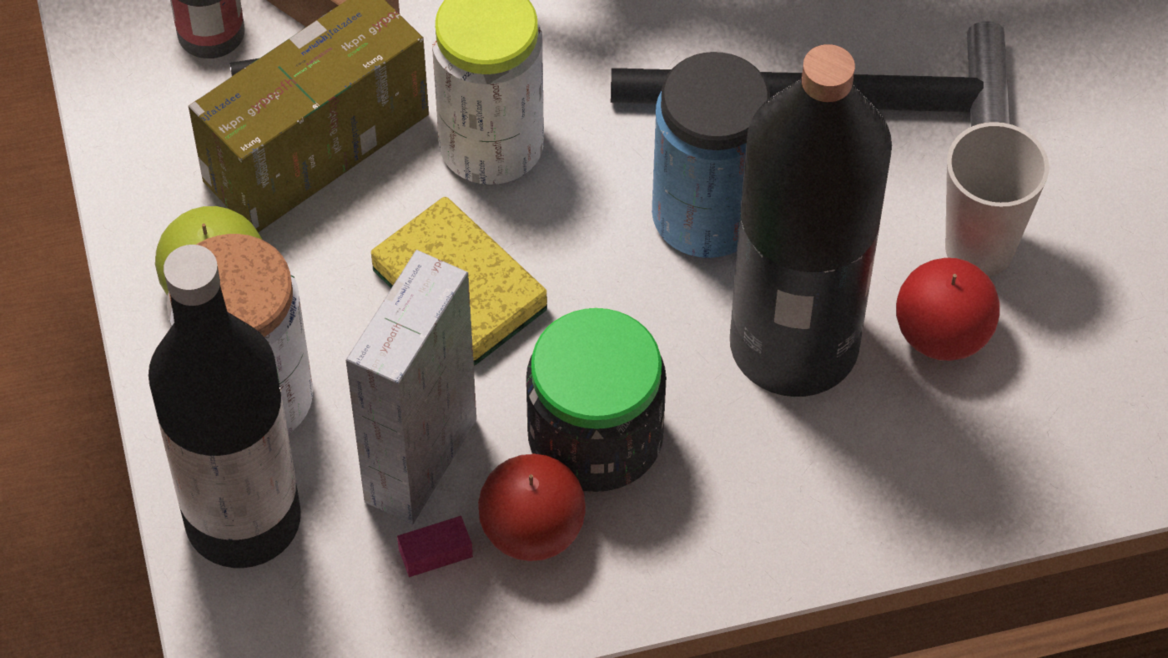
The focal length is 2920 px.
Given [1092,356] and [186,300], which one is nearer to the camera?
[186,300]

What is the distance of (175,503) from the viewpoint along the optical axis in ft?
6.248

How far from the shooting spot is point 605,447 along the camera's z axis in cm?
185.2

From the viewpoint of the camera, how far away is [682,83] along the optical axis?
1904 mm

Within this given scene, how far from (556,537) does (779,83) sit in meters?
0.398

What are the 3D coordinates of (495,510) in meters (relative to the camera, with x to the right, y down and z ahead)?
(-0.056, 0.114, 1.842)

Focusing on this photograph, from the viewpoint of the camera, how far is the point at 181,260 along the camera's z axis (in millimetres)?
1644

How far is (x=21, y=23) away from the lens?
2942 mm

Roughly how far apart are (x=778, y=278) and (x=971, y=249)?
19.3cm

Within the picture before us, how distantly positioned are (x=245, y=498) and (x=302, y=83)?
0.316m

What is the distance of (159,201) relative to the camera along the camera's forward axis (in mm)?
2027

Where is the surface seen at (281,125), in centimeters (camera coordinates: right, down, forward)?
(-20.2, -13.5, 194.8)

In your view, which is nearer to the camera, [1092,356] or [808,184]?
[808,184]

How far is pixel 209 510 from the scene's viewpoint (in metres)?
1.815

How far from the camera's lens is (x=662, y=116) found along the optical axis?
75.22 inches

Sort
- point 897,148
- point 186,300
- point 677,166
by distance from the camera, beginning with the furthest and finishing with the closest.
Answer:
1. point 897,148
2. point 677,166
3. point 186,300

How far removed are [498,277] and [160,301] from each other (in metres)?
0.231
